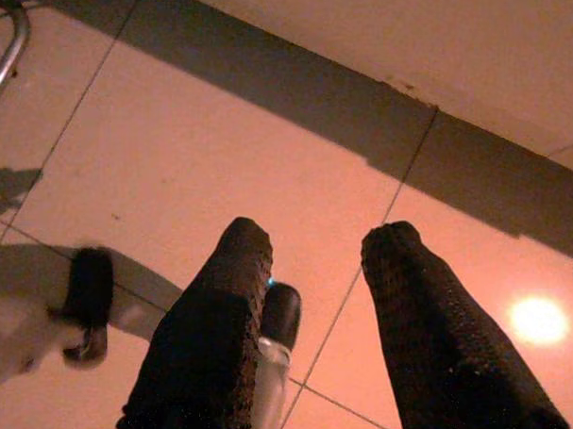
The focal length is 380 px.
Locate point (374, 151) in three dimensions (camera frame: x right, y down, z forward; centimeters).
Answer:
(14.5, -10.5, 62.9)

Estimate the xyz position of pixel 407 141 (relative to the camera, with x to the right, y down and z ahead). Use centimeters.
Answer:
(19.9, -12.0, 62.4)

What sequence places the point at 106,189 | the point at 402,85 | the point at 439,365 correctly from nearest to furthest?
the point at 439,365 → the point at 402,85 → the point at 106,189

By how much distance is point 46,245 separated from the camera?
663mm

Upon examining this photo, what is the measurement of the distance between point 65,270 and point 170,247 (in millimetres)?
187

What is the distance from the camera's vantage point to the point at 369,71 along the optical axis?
55.1cm

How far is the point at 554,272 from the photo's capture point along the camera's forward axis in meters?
0.595

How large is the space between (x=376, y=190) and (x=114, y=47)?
521mm

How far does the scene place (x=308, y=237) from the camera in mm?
630

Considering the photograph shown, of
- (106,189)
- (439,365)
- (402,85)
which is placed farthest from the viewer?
(106,189)

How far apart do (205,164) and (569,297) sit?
2.043 feet

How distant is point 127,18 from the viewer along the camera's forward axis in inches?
26.68

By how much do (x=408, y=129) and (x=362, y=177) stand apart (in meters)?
0.110

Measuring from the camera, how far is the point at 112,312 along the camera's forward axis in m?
0.649

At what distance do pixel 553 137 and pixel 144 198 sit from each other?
613mm

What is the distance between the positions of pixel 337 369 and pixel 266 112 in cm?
43.6

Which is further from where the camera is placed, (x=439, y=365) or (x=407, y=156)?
(x=407, y=156)

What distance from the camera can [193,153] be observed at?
25.72 inches

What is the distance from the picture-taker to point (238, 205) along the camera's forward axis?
0.643 meters

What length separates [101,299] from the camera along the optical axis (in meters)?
0.635

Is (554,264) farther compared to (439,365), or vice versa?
(554,264)

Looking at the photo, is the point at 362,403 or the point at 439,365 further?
the point at 362,403

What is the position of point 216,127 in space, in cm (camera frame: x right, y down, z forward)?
(-11.9, -14.8, 65.0)
